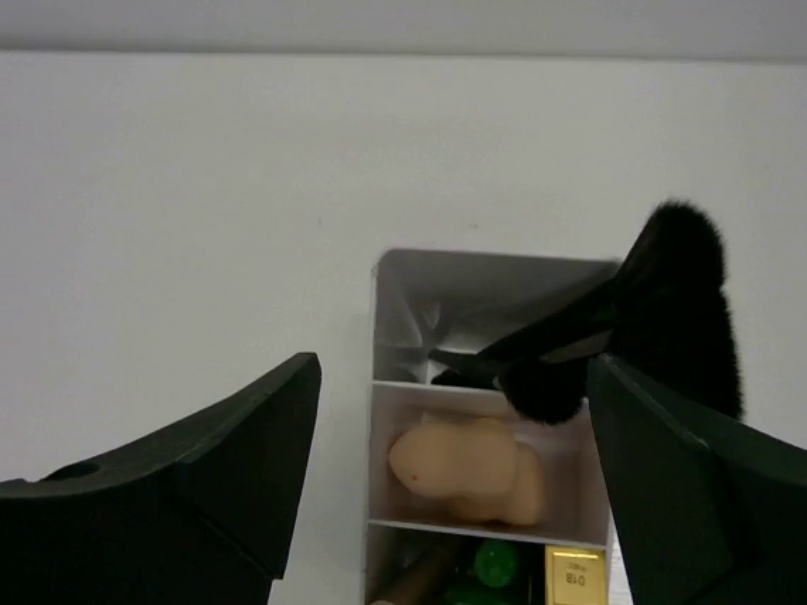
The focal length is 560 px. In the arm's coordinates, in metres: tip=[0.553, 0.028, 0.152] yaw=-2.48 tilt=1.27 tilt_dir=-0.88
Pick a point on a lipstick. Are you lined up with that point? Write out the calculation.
Lipstick: at (574, 578)
Going straight down, the gripper lands at: (478, 429)
Gap right in the picture: about 0.035 m
Gap up in the picture: about -0.058 m
Picture right, in the arm's axes = (cos(yaw), sin(yaw)) = (cos(-2.48), sin(-2.48)) = (-0.789, -0.614)
Picture up, in the arm's axes = (-sin(yaw), cos(yaw)) = (0.614, -0.789)
Move = gap right * picture right + gap up * picture up = 0.035 * (-0.789, -0.614) + (-0.058) * (0.614, -0.789) = (-0.063, 0.024) m
New position = tip + move = (0.553, 0.028) + (-0.063, 0.024) = (0.490, 0.052) m
Distance to move = sqrt((-0.063)^2 + 0.024^2) = 0.067 m
Lined up (within 0.02 m)? 0.067 >= 0.02, so no
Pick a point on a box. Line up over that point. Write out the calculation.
Box: at (378, 311)
Going straight down, the gripper lands at: (478, 429)
Gap right in the picture: about -0.034 m
Gap up in the picture: about 0.036 m
Picture right, in the arm's axes = (cos(yaw), sin(yaw)) = (cos(-2.48), sin(-2.48)) = (-0.789, -0.614)
Picture up, in the arm's axes = (-sin(yaw), cos(yaw)) = (0.614, -0.789)
Move = gap right * picture right + gap up * picture up = -0.034 * (-0.789, -0.614) + 0.036 * (0.614, -0.789) = (0.049, -0.008) m
New position = tip + move = (0.553, 0.028) + (0.049, -0.008) = (0.602, 0.020) m
Distance to move = sqrt(0.049^2 + (-0.008)^2) = 0.050 m
Lined up before moving (within 0.02 m)? 0.050 >= 0.02, so no
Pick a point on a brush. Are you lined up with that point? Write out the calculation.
Brush: at (680, 295)
Going straight down, the gripper lands at: (478, 429)
Gap right in the picture: about 0.067 m
Gap up in the picture: about 0.025 m
Picture right, in the arm's axes = (cos(yaw), sin(yaw)) = (cos(-2.48), sin(-2.48)) = (-0.789, -0.614)
Picture up, in the arm's axes = (-sin(yaw), cos(yaw)) = (0.614, -0.789)
Move = gap right * picture right + gap up * picture up = 0.067 * (-0.789, -0.614) + 0.025 * (0.614, -0.789) = (-0.038, -0.061) m
New position = tip + move = (0.553, 0.028) + (-0.038, -0.061) = (0.515, -0.033) m
Distance to move = sqrt((-0.038)^2 + (-0.061)^2) = 0.072 m
Lined up (within 0.02 m)? 0.072 >= 0.02, so no
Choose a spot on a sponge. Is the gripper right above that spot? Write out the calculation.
Sponge: at (460, 471)
Going straight down, the gripper lands at: (478, 429)
Gap right in the picture: about -0.008 m
Gap up in the picture: about -0.018 m
Picture right, in the arm's axes = (cos(yaw), sin(yaw)) = (cos(-2.48), sin(-2.48)) = (-0.789, -0.614)
Picture up, in the arm's axes = (-sin(yaw), cos(yaw)) = (0.614, -0.789)
Move = gap right * picture right + gap up * picture up = -0.008 * (-0.789, -0.614) + (-0.018) * (0.614, -0.789) = (-0.005, 0.019) m
New position = tip + move = (0.553, 0.028) + (-0.005, 0.019) = (0.548, 0.047) m
Distance to move = sqrt((-0.005)^2 + 0.019^2) = 0.01965 m
Lined up (within 0.02 m)? 0.01965 < 0.02, so yes
